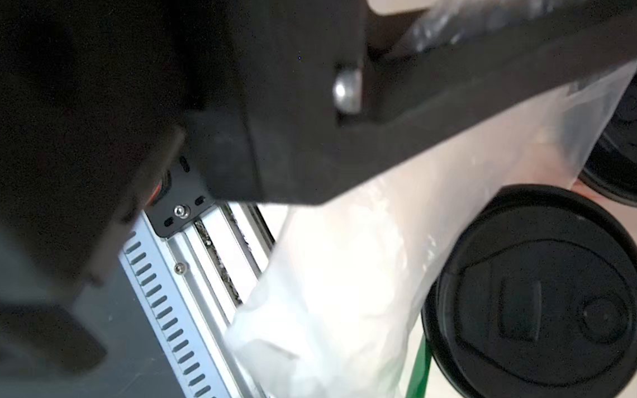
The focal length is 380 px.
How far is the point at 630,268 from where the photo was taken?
4.54 inches

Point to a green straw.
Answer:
[416, 375]

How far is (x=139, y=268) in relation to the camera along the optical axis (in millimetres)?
395

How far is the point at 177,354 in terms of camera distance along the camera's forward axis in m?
0.376

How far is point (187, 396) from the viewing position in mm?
370

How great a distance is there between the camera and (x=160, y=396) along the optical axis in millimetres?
381

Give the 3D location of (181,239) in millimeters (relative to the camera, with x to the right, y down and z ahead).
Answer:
(-121, 36, 381)

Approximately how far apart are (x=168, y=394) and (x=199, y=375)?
3.7 centimetres

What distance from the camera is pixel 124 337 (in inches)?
15.65

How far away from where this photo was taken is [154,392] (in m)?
0.383

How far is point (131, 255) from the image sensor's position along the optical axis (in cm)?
39.9

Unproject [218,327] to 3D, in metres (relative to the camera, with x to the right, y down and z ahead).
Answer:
(-0.086, 0.110, 0.363)
